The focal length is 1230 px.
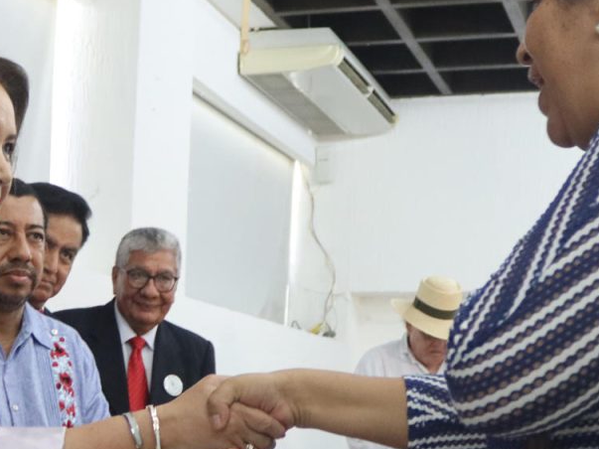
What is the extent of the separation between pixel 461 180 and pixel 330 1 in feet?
6.49

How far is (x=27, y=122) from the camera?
4.77 metres

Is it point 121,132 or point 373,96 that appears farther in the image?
point 373,96

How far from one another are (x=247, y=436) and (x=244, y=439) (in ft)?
0.05

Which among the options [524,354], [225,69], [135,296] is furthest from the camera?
[225,69]

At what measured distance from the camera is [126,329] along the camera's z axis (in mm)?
3822

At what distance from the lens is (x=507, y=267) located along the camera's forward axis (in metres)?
1.13

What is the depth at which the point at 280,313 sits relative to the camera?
310 inches

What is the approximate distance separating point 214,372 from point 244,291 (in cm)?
281

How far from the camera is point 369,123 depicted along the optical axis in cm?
759

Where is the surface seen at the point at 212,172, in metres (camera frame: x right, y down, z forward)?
(-0.49, -0.29, 6.84)

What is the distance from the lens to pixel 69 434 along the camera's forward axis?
161 centimetres

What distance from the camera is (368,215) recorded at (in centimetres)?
841

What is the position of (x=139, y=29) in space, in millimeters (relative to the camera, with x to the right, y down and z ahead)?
(-684, -834, 5200)

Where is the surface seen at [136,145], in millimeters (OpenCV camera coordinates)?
(-690, -335, 5164)

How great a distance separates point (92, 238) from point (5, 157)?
10.9 feet

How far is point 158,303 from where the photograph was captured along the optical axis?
377 cm

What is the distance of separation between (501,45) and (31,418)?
538cm

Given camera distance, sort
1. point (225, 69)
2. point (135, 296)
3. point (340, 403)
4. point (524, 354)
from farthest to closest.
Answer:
point (225, 69) > point (135, 296) > point (340, 403) > point (524, 354)

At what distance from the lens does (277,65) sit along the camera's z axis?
6.58 meters

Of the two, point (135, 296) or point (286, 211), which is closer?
point (135, 296)

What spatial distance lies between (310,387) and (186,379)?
2344mm

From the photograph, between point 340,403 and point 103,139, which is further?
point 103,139
